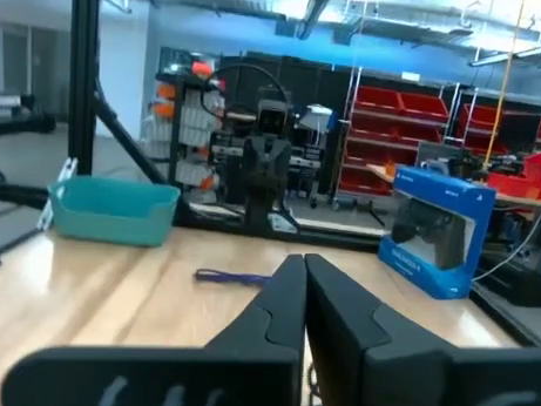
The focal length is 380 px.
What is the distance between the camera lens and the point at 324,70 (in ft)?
13.479

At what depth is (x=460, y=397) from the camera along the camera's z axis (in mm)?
36

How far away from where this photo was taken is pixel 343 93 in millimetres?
4102

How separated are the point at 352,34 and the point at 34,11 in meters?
3.926

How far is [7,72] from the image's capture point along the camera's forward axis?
4.702 metres

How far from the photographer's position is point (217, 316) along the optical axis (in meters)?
0.448

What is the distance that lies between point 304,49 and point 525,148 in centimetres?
268.6

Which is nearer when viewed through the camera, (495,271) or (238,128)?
(238,128)

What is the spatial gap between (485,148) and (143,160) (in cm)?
417.6

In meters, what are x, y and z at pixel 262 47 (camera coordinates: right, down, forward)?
(-0.108, -1.989, 4.854)

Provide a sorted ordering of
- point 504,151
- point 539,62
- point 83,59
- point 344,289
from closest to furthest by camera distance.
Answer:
point 344,289 → point 83,59 → point 504,151 → point 539,62

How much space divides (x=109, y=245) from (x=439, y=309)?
50.6cm

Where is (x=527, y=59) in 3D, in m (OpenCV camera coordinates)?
(3.050, -1.709, 4.532)

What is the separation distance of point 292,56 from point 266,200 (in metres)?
3.933

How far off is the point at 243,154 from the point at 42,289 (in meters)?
0.319

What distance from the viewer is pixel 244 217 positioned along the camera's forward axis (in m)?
0.742

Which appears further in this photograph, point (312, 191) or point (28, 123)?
point (312, 191)

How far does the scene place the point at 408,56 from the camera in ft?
15.064

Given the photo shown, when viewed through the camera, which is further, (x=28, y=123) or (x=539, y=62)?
(x=539, y=62)

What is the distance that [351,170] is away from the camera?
4.111 meters

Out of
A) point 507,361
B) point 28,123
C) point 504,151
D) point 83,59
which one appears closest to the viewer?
point 507,361

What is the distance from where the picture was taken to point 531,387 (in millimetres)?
36

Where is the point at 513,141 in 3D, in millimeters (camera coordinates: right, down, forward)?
(2269, -577, 3569)
